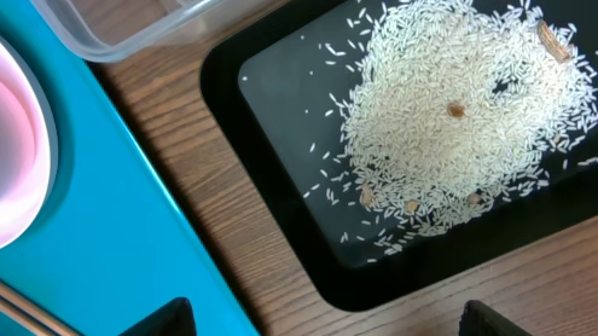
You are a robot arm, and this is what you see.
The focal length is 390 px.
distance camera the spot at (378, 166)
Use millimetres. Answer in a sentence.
Looking through the camera, the spot at (378, 166) is about 267 mm away.
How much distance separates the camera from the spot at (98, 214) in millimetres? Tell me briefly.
The depth at the spot at (98, 214) is 305 mm.
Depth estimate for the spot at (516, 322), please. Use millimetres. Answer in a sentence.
The picture puts the spot at (516, 322) at a depth of 286 mm.
